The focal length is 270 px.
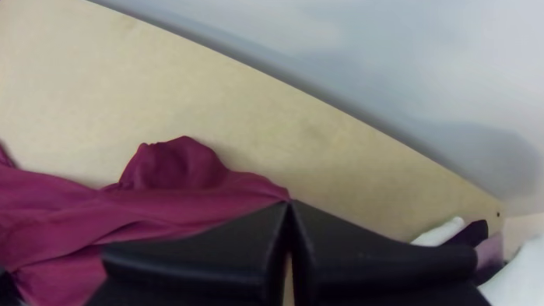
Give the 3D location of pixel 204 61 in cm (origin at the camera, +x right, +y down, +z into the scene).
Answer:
(-8.2, -10.8, 29.8)

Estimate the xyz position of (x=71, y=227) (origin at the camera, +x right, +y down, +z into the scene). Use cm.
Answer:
(-21.9, 8.4, 22.3)

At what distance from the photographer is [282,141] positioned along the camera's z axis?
27.9 cm

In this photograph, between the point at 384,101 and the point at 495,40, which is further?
the point at 384,101

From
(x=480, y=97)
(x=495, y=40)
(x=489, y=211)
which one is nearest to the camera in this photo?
(x=495, y=40)

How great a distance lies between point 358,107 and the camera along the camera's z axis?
14.71 inches

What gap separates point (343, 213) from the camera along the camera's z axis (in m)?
0.264

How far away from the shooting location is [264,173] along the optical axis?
269mm

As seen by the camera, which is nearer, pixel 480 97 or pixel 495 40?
pixel 495 40

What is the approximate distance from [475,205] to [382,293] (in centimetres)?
34.3

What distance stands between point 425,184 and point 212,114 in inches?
10.08

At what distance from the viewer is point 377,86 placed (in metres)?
0.315

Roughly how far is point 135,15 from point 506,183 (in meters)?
0.740

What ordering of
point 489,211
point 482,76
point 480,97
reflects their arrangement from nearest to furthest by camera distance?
point 482,76 → point 480,97 → point 489,211

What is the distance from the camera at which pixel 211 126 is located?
0.278 meters

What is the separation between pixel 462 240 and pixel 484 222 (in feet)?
0.152

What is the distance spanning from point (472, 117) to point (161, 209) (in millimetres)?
377

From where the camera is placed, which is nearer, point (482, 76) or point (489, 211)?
point (482, 76)

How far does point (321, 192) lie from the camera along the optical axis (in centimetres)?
26.8

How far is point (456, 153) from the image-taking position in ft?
1.163

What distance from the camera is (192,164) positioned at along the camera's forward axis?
254 millimetres

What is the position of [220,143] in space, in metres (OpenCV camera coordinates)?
(-0.053, -0.009, 0.274)
